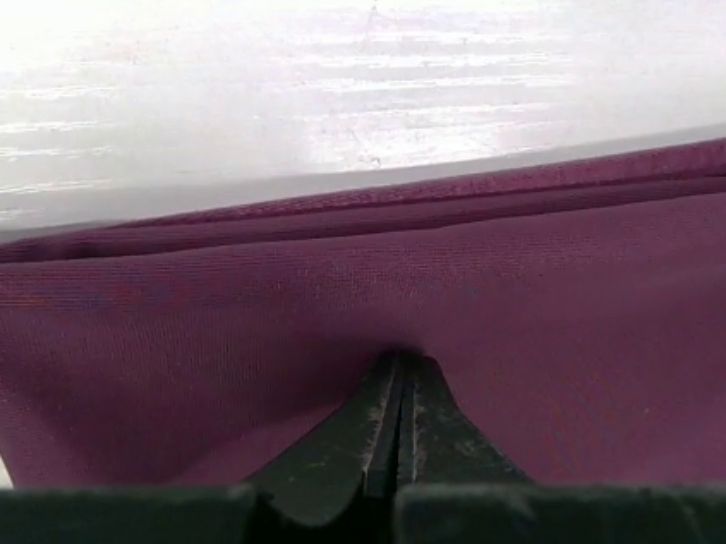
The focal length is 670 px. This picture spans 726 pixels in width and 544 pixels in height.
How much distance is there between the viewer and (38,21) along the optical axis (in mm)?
107

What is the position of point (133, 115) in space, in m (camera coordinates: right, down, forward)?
(-0.038, -0.026, 0.116)

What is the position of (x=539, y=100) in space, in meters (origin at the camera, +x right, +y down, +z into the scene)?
(0.035, -0.034, 0.133)

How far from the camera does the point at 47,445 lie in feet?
0.444

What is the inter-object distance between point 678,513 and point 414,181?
0.353 ft

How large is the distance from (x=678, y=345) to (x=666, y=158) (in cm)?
5.2

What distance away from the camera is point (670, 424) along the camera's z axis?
18.2 centimetres

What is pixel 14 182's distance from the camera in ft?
0.380

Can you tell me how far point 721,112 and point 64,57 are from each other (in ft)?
0.432

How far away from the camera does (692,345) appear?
6.62 inches

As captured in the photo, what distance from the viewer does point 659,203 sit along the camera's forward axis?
0.142 m

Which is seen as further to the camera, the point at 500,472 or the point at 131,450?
the point at 131,450

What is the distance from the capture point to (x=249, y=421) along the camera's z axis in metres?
0.144

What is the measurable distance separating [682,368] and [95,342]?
0.141 meters

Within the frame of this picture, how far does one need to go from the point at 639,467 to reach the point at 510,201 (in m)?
0.101

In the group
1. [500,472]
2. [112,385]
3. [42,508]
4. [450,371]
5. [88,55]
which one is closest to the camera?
[42,508]

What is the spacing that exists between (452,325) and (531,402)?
0.120 ft

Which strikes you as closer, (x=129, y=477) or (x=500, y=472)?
(x=500, y=472)

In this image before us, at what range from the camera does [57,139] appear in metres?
0.114

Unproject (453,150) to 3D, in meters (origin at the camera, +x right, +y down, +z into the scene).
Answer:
(0.018, -0.024, 0.133)

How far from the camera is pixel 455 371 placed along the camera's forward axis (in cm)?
15.3

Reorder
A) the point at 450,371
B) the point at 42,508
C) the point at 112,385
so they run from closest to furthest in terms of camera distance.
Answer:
1. the point at 42,508
2. the point at 112,385
3. the point at 450,371

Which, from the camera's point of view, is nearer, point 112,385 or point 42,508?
point 42,508
